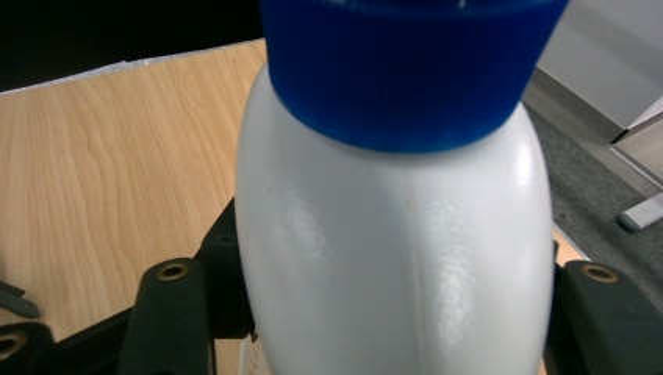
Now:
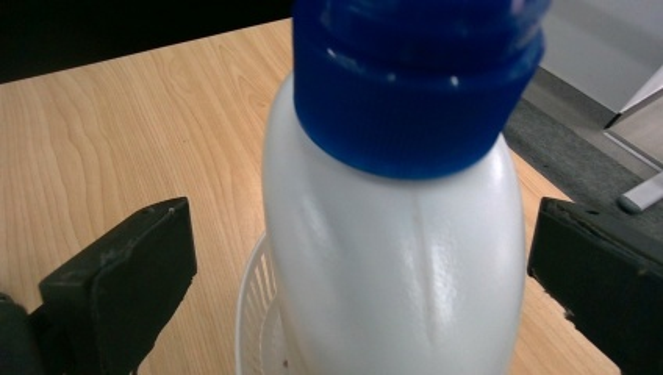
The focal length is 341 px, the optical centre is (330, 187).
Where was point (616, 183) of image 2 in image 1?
[618, 200]
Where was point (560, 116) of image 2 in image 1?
[567, 128]
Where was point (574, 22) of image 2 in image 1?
[588, 35]
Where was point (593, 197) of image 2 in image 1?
[593, 213]
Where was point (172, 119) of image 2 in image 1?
[185, 133]
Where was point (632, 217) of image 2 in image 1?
[631, 236]
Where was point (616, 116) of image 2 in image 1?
[624, 132]
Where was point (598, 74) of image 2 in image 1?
[608, 89]
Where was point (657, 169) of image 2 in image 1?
[660, 188]
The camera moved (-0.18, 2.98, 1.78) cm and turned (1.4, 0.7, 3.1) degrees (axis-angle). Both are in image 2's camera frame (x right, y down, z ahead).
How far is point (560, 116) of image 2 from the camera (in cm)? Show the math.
Match in image 1: (567, 128)
Lens distortion: small
Without the rotation = (567, 128) rotated by (-1.4, -0.7, -3.1) degrees = (557, 125)
Parallax in y = 125 - 116 = 9 px, too small to triangulate
Depth ≈ 126.8 cm
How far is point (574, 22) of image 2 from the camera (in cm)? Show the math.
Match in image 1: (588, 35)
Lens distortion: small
Without the rotation = (588, 35) rotated by (-1.4, -0.7, -3.1) degrees = (571, 33)
Parallax in y = 33 - 22 = 11 px
Pixels from centre = 33 - 187 = -154 px
Depth = (focal length × move down - pixels from centre × move ahead) / parallax = (341 × 2.98 - (-154) × 1.78) / 11 = (1016.18 - (-274.12)) / 11 = 1290.3 / 11 = 117.3 cm
